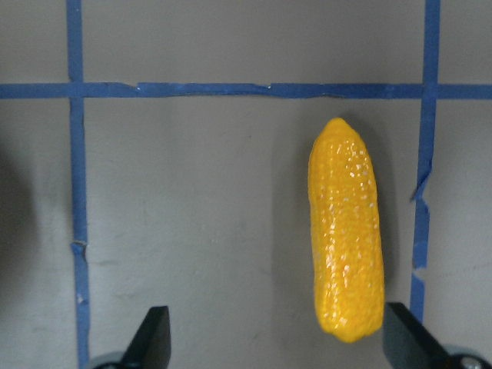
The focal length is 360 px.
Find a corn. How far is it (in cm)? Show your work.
Pixel: (347, 257)
Edge pixels: (339, 118), (352, 341)
Span in pixels = sqrt((352 - 339)**2 + (341 - 118)**2) = 223 px
True span ~ 13.5 cm
Depth = focal length * true span / span in pixels = 360 * 13.5 / 223 = 21.8 cm
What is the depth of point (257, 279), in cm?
24.9
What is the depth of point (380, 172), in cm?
23.9
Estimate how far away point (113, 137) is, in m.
0.241
